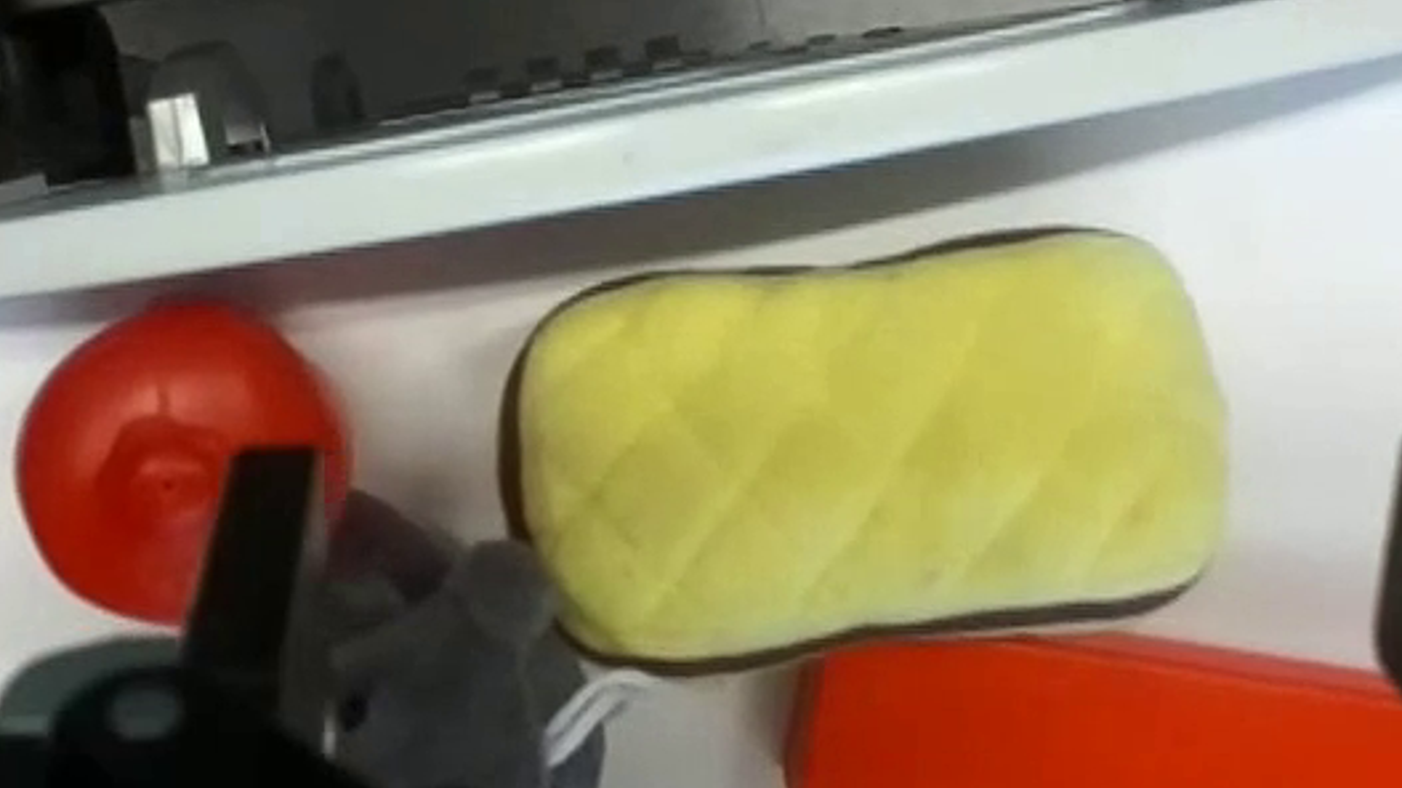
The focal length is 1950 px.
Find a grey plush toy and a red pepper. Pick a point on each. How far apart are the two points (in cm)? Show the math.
Grey plush toy: at (453, 682), depth ≈ 22.8 cm
Red pepper: at (147, 427), depth ≈ 22.8 cm
Gap across the image ≈ 4.7 cm
Depth gap = 22.8 - 22.8 = 0.0 cm
Total distance = √(gap across the image² + depth gap²) = √(4.7² + 0.0²) = 4.7 cm
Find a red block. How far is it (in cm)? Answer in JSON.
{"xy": [1126, 757], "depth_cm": 26.3}
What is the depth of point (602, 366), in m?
0.233
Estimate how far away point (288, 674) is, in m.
0.127
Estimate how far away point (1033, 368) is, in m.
0.229
